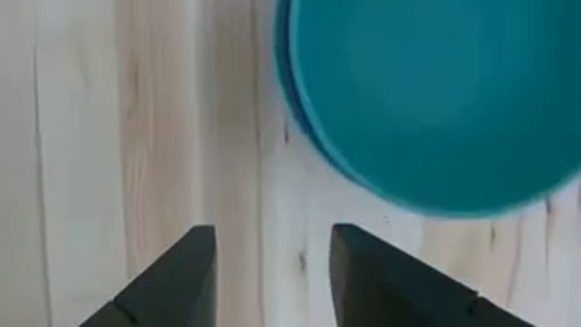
### How far does the camera sit from pixel column 390, row 52? Reply in plain English.
About 29.9 centimeters.

### distance from camera to pixel column 148, row 258? Reply in plain English.
33.4 centimeters from the camera.

### How far off is pixel column 242, row 161 from whoever took this picture? Reply in plain English.
33.9 centimeters from the camera.

### If you measured from the camera, would pixel column 499, row 46 or pixel column 291, row 324 be closer? Reply in plain English.
The nearer one is pixel column 499, row 46.

